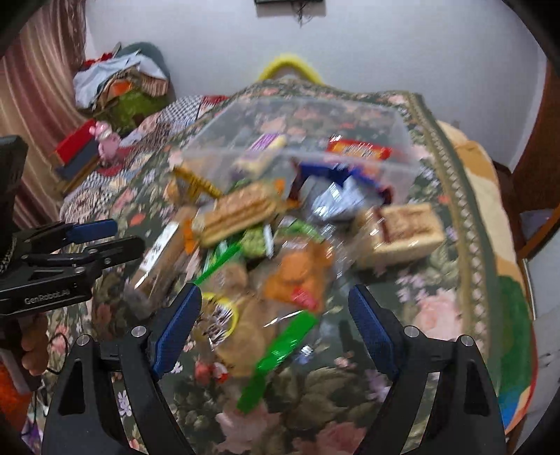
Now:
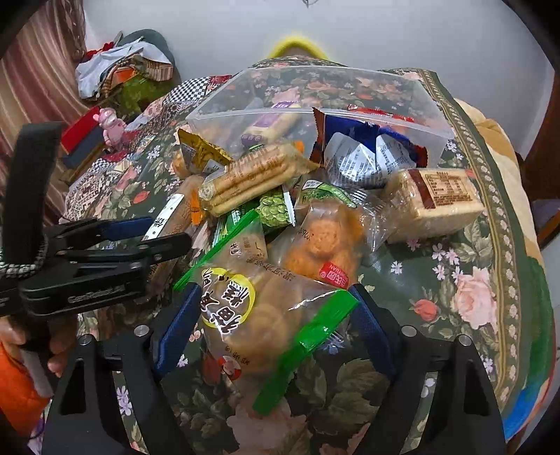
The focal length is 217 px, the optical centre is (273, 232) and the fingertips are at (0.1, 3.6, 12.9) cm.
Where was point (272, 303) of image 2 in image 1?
[251, 321]
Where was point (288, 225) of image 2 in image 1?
[265, 257]
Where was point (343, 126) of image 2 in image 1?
[316, 170]
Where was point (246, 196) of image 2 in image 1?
[232, 229]
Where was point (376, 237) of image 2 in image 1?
[341, 266]
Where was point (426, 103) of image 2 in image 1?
[403, 135]
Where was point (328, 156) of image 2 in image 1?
[304, 195]
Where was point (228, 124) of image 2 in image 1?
[218, 157]
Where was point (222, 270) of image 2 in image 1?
[211, 294]
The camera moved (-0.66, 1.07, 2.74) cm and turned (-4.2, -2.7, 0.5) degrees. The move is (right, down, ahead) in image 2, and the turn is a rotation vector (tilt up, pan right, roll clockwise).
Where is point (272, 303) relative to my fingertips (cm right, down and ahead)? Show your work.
Match in image 1: (251, 321)
Lens distortion: too large to triangulate
Depth ~ 9.7 cm
Right of the camera = (x - centre x) * depth / focal length = (272 - 273) * 9.7 / 217 = 0.0 cm
Down from the camera = (y - centre y) * depth / focal length = (303 - 232) * 9.7 / 217 = 3.2 cm
Offset = (right, down, depth) - fingertips = (0.0, 3.2, 9.7) - (0.1, 3.6, 12.9) = (-0.1, -0.4, -3.2) cm
Between the fingers? maybe
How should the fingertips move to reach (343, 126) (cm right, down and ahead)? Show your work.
Match in image 1: (316, 170)
Lens distortion: too large to triangulate
Depth ~ 12.5 cm
Right of the camera ~ 4.6 cm
Down from the camera ~ -6.9 cm
Offset = (right, down, depth) - fingertips = (4.6, -6.9, 12.5) - (0.1, 3.6, 12.9) = (4.5, -10.5, -0.4) cm
Between the fingers? no
